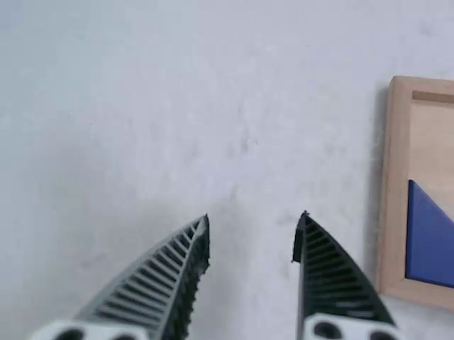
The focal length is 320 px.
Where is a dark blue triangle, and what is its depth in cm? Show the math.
Position in the image: (429, 237)
Endpoints: (429, 196), (429, 282)
Size in the image = 282 - 196 = 86 px
Actual size ≈ 3.8 cm
Depth = focal length * actual size / size in the image = 320 * 3.8 / 86 = 14.1 cm
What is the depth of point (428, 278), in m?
0.136
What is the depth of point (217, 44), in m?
0.197
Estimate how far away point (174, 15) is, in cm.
20.8
